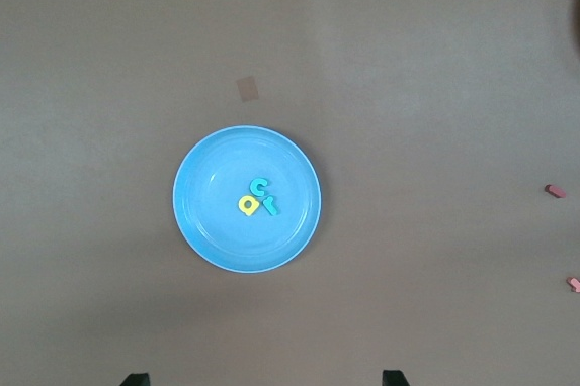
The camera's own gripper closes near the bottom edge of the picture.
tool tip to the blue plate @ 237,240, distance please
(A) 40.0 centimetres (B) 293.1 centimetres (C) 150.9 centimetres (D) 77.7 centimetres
(A) 40.0 centimetres
